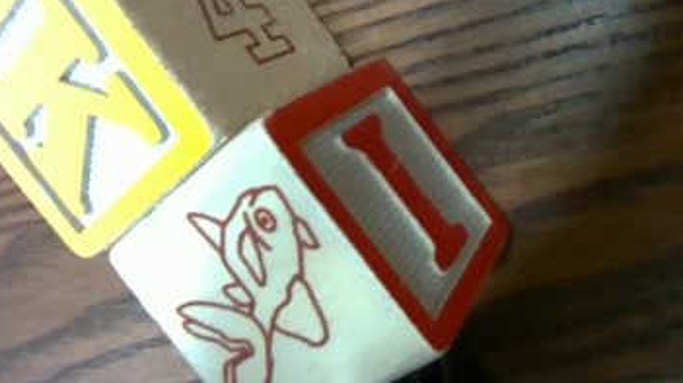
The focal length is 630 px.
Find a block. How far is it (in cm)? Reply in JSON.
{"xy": [304, 265], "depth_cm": 6.6}
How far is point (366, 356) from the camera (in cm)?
6.7
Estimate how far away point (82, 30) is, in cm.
6.7
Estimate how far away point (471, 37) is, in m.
0.083
